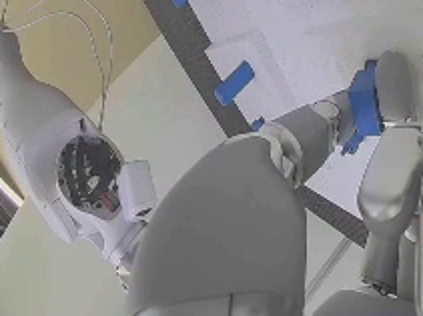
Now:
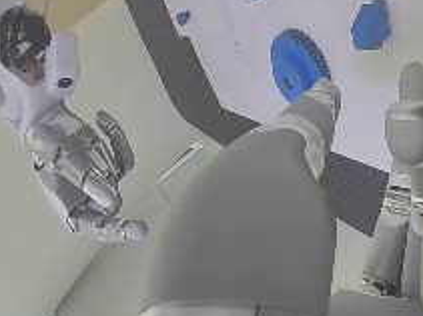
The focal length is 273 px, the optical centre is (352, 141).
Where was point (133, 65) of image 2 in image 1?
[186, 99]
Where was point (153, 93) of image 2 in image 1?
[208, 123]
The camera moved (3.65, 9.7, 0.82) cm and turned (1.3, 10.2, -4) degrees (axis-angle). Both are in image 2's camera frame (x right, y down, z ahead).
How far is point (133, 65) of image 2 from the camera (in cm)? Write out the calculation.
Same point in image 1: (186, 99)
Lens distortion: too large to triangulate
Estimated depth ≈ 115.8 cm
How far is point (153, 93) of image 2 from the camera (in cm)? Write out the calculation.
Same point in image 1: (208, 123)
Lens distortion: too large to triangulate
Estimated depth ≈ 126.9 cm
